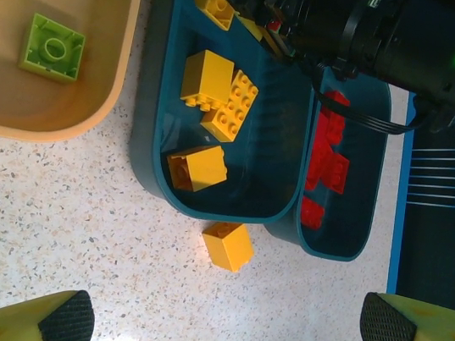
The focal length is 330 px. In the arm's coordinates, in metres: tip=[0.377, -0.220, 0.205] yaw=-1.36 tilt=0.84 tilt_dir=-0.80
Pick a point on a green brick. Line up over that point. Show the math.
Green brick: pixel (52, 46)
Spot straight below the gripper: (45, 222)
Gap right in the image ≈ 0.003 m
Gap up in the image ≈ 0.119 m
Image right, in the arm's axes = (cos(yaw), sin(yaw)) = (cos(-1.36), sin(-1.36)) = (0.209, -0.978)
Image up, in the arm's axes = (-sin(yaw), cos(yaw)) = (0.978, 0.209)
Move = gap right · image right + gap up · image up = 0.003 · (0.209, -0.978) + 0.119 · (0.978, 0.209) = (0.117, 0.022) m
Goal = tip + move = (0.377, -0.220) + (0.117, 0.022) = (0.494, -0.198) m
Length of the move = √(0.117² + 0.022²) = 0.119 m
Lined up before moving (within 0.02 m)? 0.119 ≥ 0.02, so no
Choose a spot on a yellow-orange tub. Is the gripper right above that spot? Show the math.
Yellow-orange tub: pixel (78, 104)
Spot straight below the gripper: (45, 222)
Gap right in the image ≈ 0.014 m
Gap up in the image ≈ 0.081 m
Image right, in the arm's axes = (cos(yaw), sin(yaw)) = (cos(-1.36), sin(-1.36)) = (0.209, -0.978)
Image up, in the arm's axes = (-sin(yaw), cos(yaw)) = (0.978, 0.209)
Move = gap right · image right + gap up · image up = 0.014 · (0.209, -0.978) + 0.081 · (0.978, 0.209) = (0.082, 0.003) m
Goal = tip + move = (0.377, -0.220) + (0.082, 0.003) = (0.459, -0.217) m
Length of the move = √(0.082² + 0.003²) = 0.082 m
Lined up (within 0.02 m)? 0.082 ≥ 0.02, so no
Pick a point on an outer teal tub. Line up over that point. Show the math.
Outer teal tub: pixel (342, 227)
Spot straight below the gripper: (45, 222)
Gap right in the image ≈ 0.338 m
Gap up in the image ≈ -0.039 m
Image right, in the arm's axes = (cos(yaw), sin(yaw)) = (cos(-1.36), sin(-1.36)) = (0.209, -0.978)
Image up, in the arm's axes = (-sin(yaw), cos(yaw)) = (0.978, 0.209)
Move = gap right · image right + gap up · image up = 0.338 · (0.209, -0.978) + (-0.039) · (0.978, 0.209) = (0.032, -0.339) m
Goal = tip + move = (0.377, -0.220) + (0.032, -0.339) = (0.409, -0.559) m
Length of the move = √(0.032² + (-0.339)²) = 0.341 m
Lined up before moving (within 0.02 m)? 0.341 ≥ 0.02, so no
